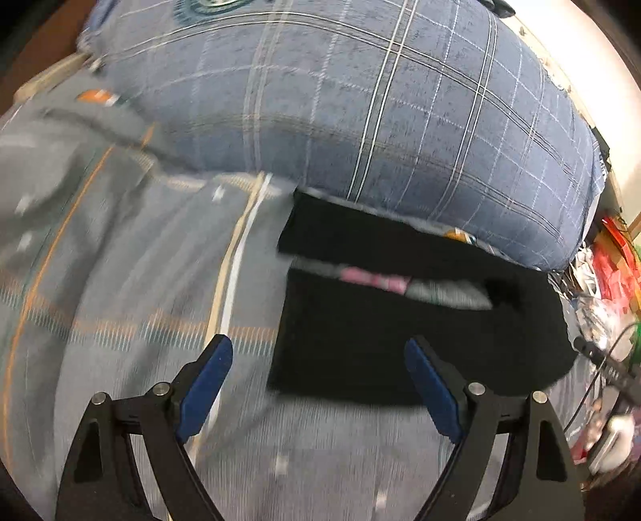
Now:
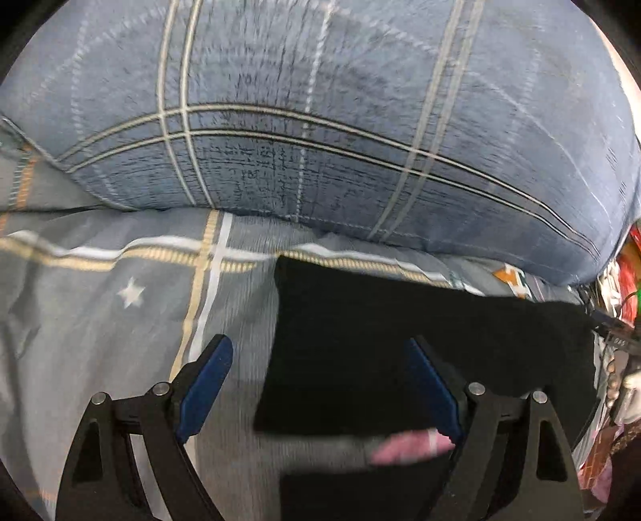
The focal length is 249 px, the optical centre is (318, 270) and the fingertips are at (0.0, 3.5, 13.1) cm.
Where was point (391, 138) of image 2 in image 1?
[352, 135]
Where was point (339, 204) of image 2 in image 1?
[327, 171]
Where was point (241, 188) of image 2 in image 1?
[277, 158]
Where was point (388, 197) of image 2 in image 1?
[354, 169]
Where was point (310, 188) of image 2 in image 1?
[313, 161]
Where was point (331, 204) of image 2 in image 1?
[323, 172]
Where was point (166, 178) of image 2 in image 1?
[236, 148]
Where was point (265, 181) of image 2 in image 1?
[290, 155]
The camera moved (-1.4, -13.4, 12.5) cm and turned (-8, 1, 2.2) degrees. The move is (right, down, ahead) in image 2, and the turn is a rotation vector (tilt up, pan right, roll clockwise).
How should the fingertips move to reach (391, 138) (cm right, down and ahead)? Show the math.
Match in image 1: (352, 135)
Lens distortion: too large to triangulate
Depth by eye ≈ 13.6 cm
Right of the camera ≈ 4.6 cm
Down from the camera ≈ -8.4 cm
Offset = (right, down, depth) - fingertips = (4.6, -8.4, 13.6) - (0.0, 3.5, 13.1) = (4.6, -11.9, 0.5) cm
Would the fingertips close on that exact spot? no
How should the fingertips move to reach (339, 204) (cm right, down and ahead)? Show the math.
Match in image 1: (327, 171)
Lens distortion: too large to triangulate
Depth by eye ≈ 17.8 cm
Right of the camera ≈ 1.6 cm
Down from the camera ≈ -4.9 cm
Offset = (right, down, depth) - fingertips = (1.6, -4.9, 17.8) - (0.0, 3.5, 13.1) = (1.6, -8.4, 4.7) cm
Would the fingertips close on that exact spot? no
